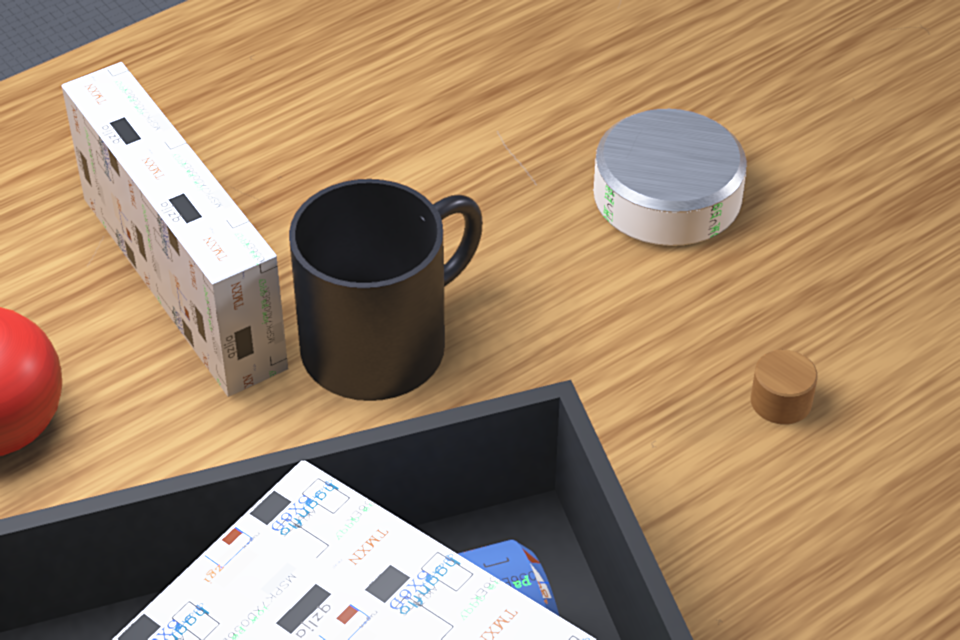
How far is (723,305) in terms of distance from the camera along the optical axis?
106.8cm

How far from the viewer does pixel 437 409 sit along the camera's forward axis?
101.7cm

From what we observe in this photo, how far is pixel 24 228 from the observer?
1.11 m

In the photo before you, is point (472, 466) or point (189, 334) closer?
point (472, 466)

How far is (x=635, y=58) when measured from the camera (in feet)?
3.97

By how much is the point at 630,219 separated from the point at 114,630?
368mm

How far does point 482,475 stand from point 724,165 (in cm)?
25.6

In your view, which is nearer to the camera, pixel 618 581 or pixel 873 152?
pixel 618 581

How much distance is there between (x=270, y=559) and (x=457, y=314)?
0.876 feet

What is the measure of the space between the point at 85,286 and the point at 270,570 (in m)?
0.31

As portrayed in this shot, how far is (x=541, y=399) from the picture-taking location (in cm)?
92.4

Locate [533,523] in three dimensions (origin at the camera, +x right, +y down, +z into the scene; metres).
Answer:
(0.026, 0.101, 0.964)

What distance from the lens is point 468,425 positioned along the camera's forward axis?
0.92m

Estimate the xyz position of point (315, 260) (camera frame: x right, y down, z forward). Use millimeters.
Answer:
(-87, -31, 1029)

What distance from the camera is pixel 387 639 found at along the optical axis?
0.78m

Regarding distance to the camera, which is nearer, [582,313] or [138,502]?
[138,502]

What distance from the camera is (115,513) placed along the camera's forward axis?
883mm
